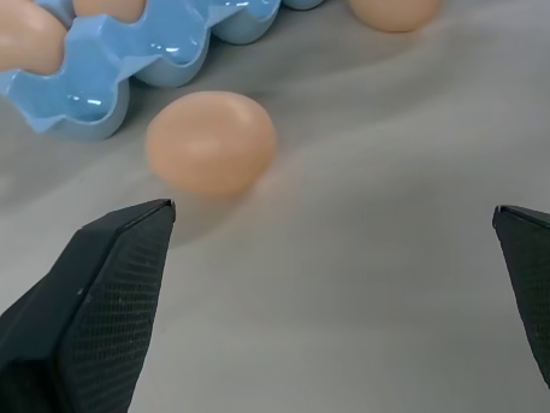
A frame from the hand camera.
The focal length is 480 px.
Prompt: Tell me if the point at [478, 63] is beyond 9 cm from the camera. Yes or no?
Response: Yes.

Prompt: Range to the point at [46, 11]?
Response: Approx. 22.0 cm.

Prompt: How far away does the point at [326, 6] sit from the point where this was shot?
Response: Approx. 27.0 cm.

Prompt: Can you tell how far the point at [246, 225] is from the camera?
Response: Approx. 18.3 cm.

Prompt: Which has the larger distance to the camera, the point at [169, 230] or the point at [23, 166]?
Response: The point at [23, 166].

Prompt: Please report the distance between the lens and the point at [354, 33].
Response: Approx. 25.1 cm.

